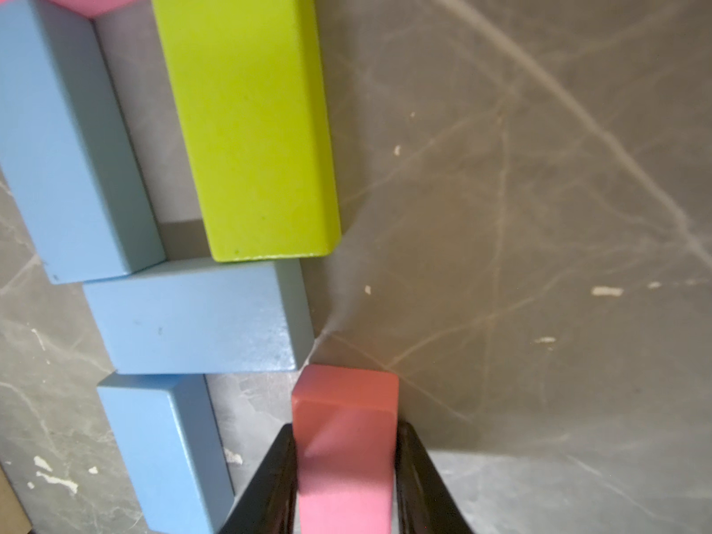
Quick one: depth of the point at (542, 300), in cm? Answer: ~7.8 centimetres
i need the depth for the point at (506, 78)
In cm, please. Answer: ~6.5 centimetres
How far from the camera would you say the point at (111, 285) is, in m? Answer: ~0.079 metres
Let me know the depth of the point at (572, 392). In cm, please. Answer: ~8.3 centimetres
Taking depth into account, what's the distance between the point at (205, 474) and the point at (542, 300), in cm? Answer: ~11.8 centimetres
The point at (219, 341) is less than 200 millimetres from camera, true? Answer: yes
